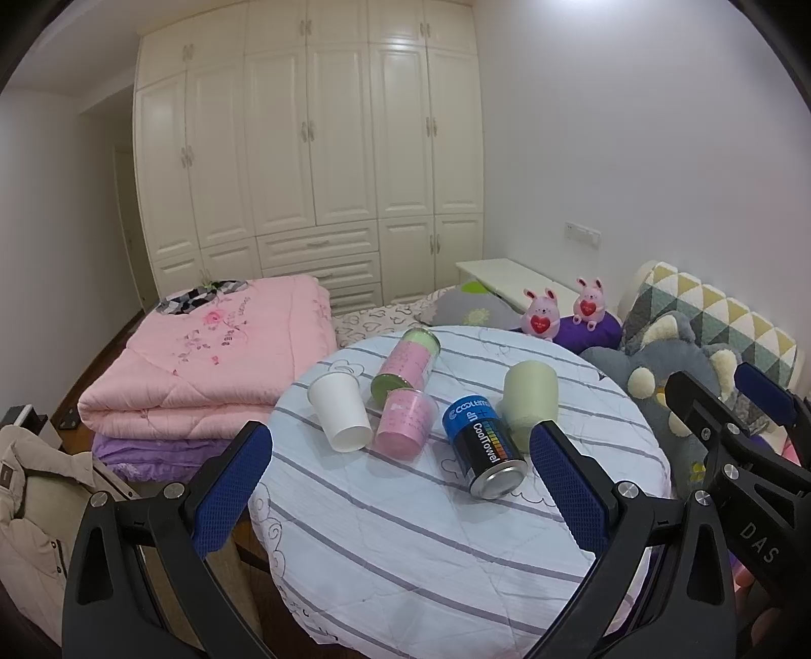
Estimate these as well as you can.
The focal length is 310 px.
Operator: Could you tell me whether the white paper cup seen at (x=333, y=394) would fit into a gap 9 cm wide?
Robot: Yes
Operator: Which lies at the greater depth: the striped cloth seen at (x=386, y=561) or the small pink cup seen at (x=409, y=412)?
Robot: small pink cup
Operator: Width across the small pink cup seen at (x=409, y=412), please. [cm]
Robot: 5.9
